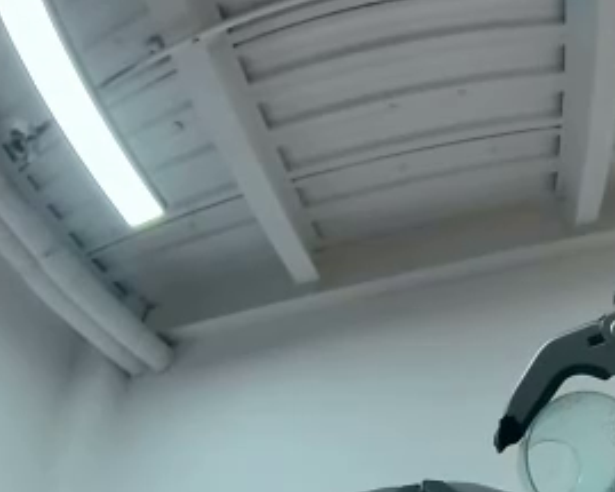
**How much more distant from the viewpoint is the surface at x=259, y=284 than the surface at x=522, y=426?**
2.0 m

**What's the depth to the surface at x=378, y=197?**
1.9 m

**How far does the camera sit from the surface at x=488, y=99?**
1.5 m

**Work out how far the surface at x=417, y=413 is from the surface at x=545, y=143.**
1.5 m

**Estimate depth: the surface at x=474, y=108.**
1.5 m

